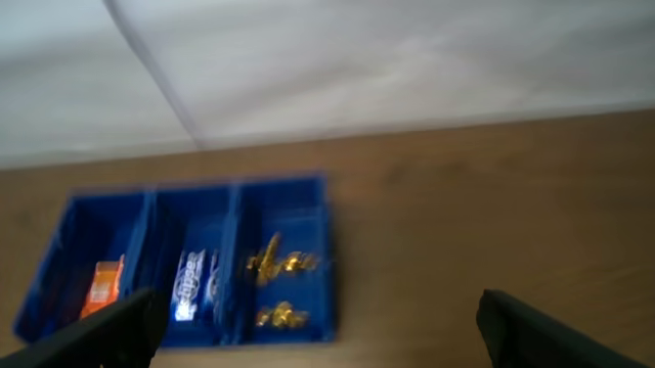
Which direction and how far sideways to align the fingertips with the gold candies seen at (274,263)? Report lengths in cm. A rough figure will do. Left 6 cm.
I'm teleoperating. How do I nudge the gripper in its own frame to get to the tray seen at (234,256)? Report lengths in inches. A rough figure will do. Left 4 in, down 5 in and forward 7 in.
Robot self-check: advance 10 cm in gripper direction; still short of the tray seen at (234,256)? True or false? True.
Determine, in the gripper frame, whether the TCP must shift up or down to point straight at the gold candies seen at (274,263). Down.
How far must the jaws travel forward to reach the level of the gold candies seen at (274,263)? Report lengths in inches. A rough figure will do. 9 in.
